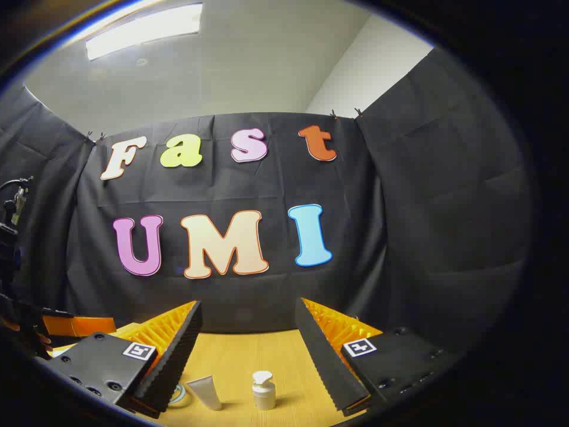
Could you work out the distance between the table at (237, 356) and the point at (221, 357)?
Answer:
2.5 inches
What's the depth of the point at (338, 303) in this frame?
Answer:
31.7 inches
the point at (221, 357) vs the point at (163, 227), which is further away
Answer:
The point at (163, 227)
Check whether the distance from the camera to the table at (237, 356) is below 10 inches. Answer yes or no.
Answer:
No
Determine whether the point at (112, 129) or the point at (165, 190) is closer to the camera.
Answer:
The point at (165, 190)
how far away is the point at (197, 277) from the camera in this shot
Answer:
27.5 inches
